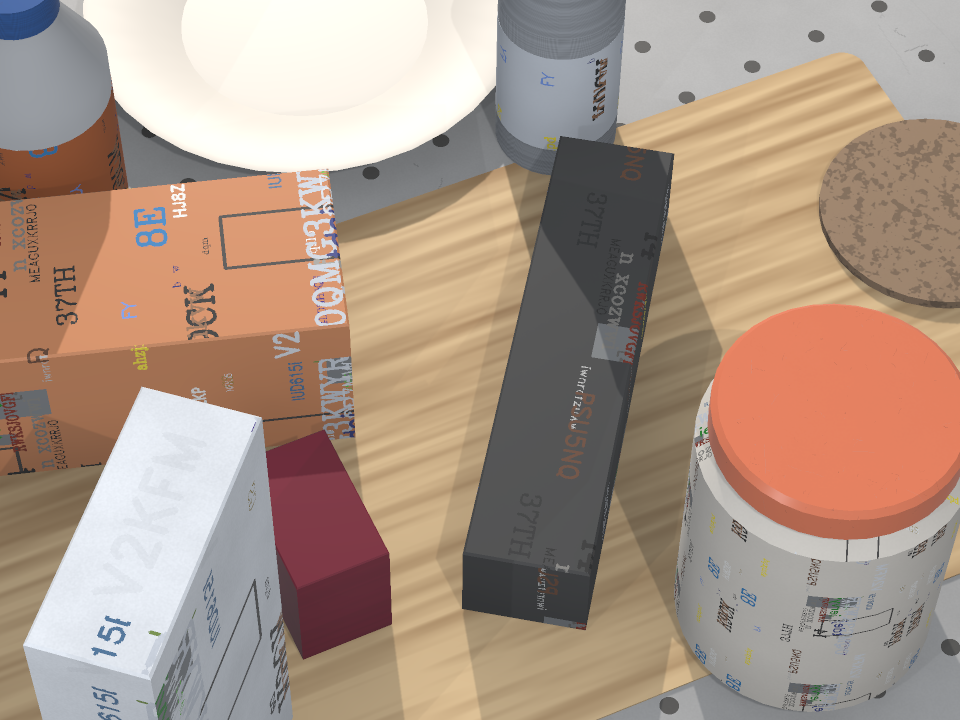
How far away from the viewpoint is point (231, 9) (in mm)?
1062

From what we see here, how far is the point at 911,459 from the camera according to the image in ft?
2.620

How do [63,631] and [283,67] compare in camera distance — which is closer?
[63,631]

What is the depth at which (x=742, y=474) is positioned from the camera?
797 mm

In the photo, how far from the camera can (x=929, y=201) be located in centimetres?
100.7

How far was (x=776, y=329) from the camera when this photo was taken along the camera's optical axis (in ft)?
2.711

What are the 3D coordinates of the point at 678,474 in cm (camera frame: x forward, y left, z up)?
(93.9, -7.0, -4.0)

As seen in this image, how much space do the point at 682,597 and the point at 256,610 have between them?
6.42 inches

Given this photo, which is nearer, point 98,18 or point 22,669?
point 22,669

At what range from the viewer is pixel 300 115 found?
3.380ft

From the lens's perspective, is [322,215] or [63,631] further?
[322,215]

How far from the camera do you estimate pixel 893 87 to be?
41.20 inches

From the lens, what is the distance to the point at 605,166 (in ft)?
3.192

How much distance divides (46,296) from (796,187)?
0.295 meters

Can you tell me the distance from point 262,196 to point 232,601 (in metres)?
0.208

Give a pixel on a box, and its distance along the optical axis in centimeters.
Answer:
(568, 386), 91.6 centimeters

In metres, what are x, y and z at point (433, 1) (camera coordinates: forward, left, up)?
(1.064, 0.019, 0.143)
